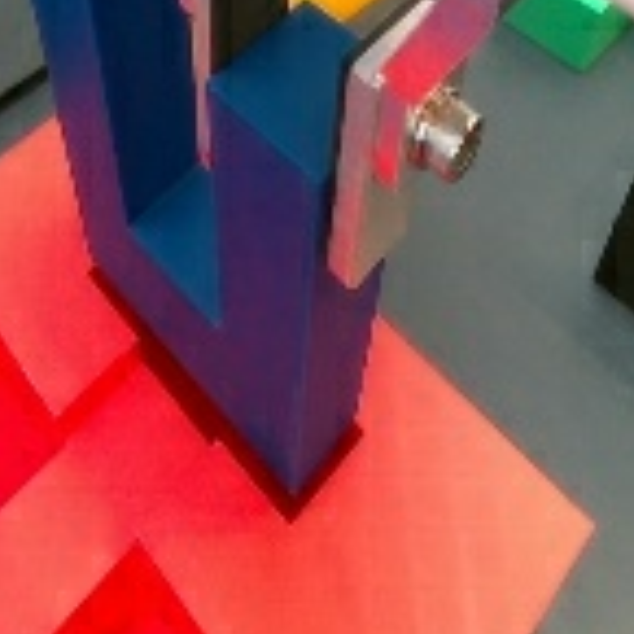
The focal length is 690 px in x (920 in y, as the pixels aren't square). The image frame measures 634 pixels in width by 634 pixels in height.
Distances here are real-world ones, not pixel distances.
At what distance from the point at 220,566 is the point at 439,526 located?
2.54 inches

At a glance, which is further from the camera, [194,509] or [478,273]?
[478,273]

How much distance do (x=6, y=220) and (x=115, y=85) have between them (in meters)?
0.103

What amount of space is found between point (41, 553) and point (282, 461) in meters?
0.078

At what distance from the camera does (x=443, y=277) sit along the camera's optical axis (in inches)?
12.66

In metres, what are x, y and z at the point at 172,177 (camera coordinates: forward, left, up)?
(0.211, 0.045, 0.033)

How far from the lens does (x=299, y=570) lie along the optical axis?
19.6 centimetres

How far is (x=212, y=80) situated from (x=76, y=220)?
135 millimetres

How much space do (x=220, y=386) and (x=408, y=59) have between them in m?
0.117

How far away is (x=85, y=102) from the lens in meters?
0.184

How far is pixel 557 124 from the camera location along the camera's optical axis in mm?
376

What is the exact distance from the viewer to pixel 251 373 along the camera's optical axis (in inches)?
7.42

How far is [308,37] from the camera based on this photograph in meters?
0.147

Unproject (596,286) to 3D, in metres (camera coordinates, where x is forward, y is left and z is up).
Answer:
(0.324, -0.127, 0.010)

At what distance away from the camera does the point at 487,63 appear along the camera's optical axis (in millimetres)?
399

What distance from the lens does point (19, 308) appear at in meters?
0.234

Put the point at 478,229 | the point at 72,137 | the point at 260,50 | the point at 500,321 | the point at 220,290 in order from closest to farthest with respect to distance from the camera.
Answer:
the point at 260,50
the point at 220,290
the point at 72,137
the point at 500,321
the point at 478,229

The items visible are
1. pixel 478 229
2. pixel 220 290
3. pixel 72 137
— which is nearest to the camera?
pixel 220 290

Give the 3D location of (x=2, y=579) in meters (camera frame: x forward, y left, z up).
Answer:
(0.199, 0.095, -0.060)

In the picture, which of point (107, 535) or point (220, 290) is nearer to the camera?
point (220, 290)

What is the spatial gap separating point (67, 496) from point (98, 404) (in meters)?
0.026

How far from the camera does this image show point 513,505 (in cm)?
21.0

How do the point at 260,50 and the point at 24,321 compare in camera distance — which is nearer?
the point at 260,50
